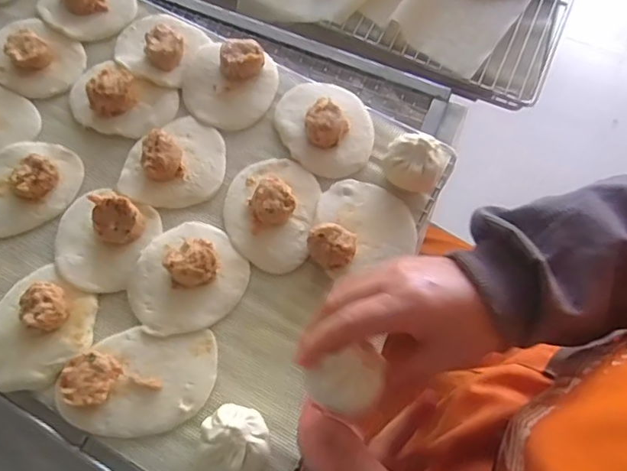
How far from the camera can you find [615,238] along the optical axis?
0.32 m

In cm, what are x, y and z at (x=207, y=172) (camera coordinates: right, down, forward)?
(-9.8, -5.8, 48.5)

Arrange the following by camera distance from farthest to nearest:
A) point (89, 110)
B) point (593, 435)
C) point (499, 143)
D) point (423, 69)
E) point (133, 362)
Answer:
point (499, 143), point (423, 69), point (89, 110), point (133, 362), point (593, 435)

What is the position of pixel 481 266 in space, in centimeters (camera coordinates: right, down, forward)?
(10.2, 1.9, 33.3)

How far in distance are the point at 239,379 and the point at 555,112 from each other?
1397mm

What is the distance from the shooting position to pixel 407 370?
34.7 cm

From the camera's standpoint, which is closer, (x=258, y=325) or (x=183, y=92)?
(x=258, y=325)

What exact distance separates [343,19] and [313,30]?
3.3 cm

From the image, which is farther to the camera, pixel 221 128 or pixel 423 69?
pixel 423 69

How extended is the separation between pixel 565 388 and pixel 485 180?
1.31 metres

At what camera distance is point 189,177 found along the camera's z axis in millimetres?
481

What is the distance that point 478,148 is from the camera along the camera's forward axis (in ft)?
5.06

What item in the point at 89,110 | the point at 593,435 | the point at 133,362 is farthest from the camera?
the point at 89,110

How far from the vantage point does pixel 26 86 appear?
51.7 cm

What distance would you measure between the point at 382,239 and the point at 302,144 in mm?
117

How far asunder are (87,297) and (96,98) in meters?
0.19

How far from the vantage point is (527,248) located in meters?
0.32

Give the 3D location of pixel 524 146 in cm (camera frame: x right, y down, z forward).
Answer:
(58.4, -24.7, 152.6)

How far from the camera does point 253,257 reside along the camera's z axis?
46.2 centimetres

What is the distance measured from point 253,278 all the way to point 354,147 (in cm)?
15.6

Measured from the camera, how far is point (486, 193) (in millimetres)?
1574

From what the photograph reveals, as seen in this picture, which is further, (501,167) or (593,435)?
(501,167)

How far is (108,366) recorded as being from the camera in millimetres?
401
